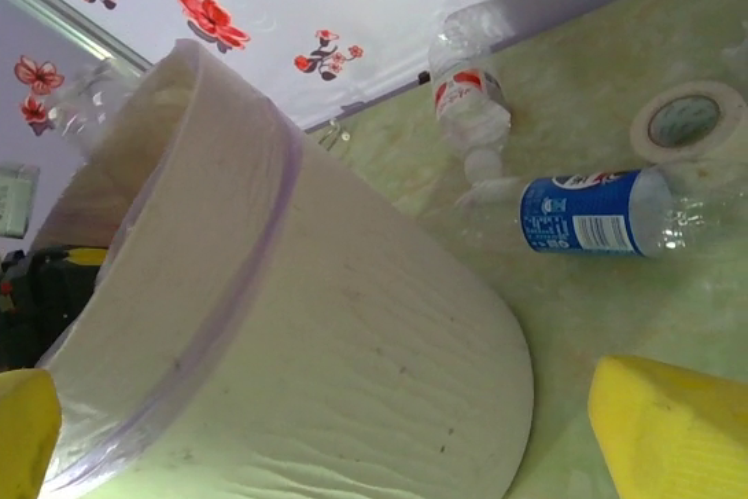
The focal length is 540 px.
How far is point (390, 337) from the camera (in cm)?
28.0
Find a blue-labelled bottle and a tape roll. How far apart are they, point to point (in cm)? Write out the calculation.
Blue-labelled bottle: pixel (597, 213), depth ≈ 33.7 cm
Tape roll: pixel (691, 117), depth ≈ 34.9 cm
Offset in the image plane ≈ 9.3 cm
Depth offset = 34.9 - 33.7 = 1.2 cm
Straight-line distance = √(offset in the image plane² + depth offset²) = √(9.3² + 1.2²) = 9.4 cm
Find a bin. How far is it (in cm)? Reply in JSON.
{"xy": [321, 358], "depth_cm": 25.4}
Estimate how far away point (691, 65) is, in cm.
41.1
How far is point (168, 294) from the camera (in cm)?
21.8
